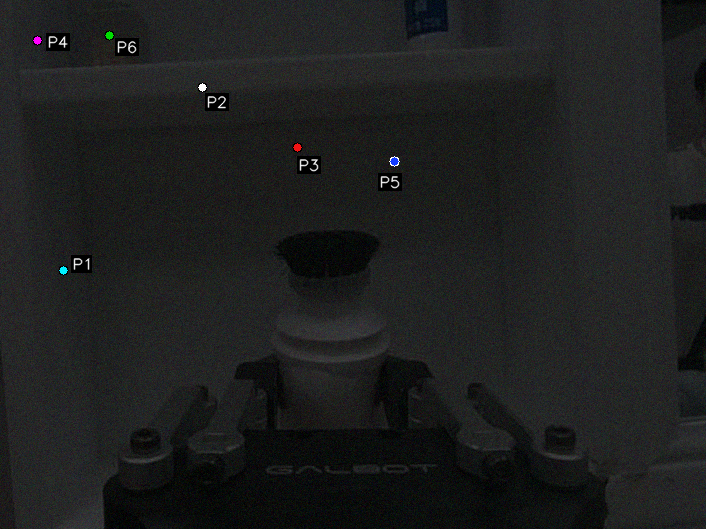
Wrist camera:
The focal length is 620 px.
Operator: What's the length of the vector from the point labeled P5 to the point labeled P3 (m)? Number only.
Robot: 0.061
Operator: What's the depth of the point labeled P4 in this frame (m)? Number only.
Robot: 0.288
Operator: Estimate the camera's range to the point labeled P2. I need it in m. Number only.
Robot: 0.283
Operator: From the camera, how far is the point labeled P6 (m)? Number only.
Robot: 0.304
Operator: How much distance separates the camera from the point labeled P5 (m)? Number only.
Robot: 0.389
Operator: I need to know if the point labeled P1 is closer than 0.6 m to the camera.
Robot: yes
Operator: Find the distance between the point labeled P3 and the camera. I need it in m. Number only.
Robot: 0.380
